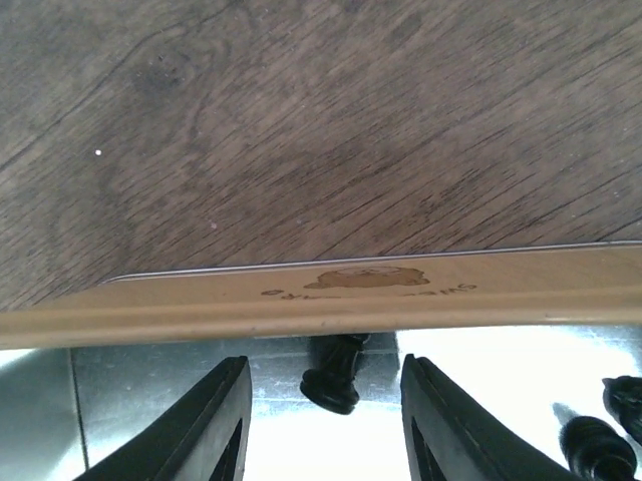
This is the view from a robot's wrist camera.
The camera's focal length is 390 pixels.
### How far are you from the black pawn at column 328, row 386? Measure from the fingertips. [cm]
0.9

